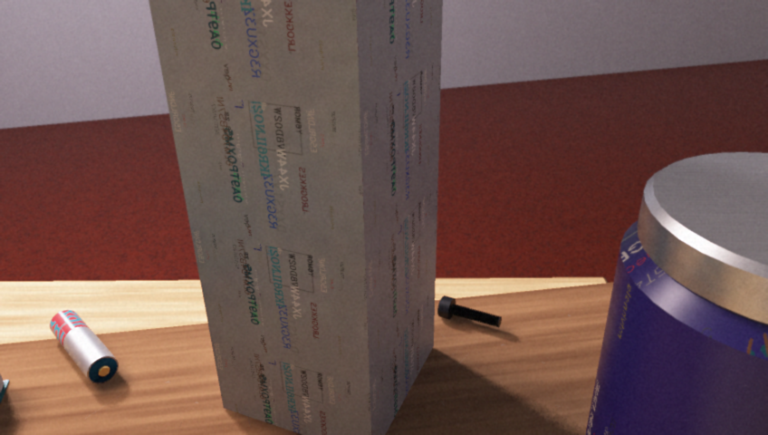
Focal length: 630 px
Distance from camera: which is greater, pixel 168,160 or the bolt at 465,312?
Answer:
pixel 168,160
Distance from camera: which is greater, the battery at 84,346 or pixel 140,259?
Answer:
pixel 140,259
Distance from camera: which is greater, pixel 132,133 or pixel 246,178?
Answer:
pixel 132,133
